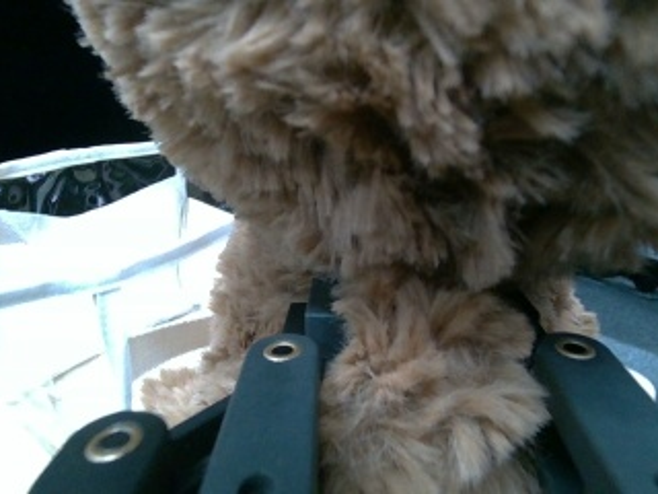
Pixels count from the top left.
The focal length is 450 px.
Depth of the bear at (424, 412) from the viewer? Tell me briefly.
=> Seen from the camera, the bear at (424, 412) lies at a depth of 6.4 cm.
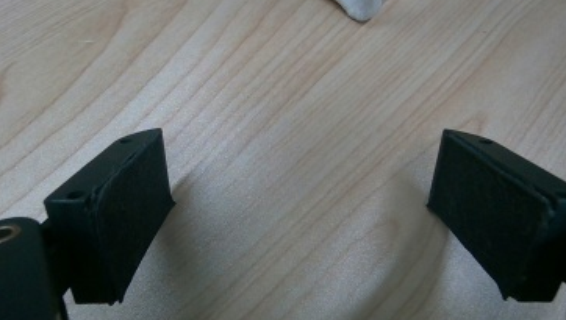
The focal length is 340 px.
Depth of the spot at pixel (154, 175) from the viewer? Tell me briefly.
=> Seen from the camera, the spot at pixel (154, 175) lies at a depth of 8.4 cm.
